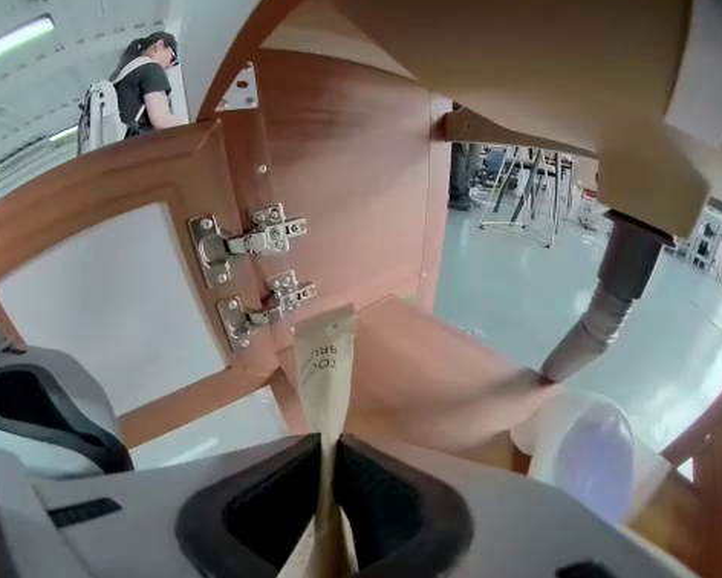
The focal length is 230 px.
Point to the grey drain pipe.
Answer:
[611,294]

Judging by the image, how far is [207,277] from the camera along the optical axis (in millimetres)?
170

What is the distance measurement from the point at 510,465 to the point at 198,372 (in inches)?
12.08

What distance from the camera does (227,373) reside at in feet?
0.704

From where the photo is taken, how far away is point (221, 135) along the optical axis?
5.61 inches

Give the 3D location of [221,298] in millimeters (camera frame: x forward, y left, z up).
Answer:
(185, 125, -6)

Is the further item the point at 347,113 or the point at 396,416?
the point at 347,113

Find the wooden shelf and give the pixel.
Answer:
[419,366]

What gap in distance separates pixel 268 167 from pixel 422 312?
0.274 metres

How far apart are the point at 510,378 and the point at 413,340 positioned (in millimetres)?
123

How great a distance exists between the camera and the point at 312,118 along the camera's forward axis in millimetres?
208

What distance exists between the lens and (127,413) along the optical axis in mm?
147

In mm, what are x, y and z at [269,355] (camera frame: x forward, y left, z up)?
(243, 103, -75)

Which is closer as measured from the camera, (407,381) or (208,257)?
(208,257)

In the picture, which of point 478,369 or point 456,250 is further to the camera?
point 456,250

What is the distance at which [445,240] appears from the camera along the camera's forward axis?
4.067ft

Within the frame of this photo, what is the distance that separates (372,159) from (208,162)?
0.192 metres

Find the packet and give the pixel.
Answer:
(323, 375)

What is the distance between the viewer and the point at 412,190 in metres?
0.342

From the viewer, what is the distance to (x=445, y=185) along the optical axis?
0.394 m
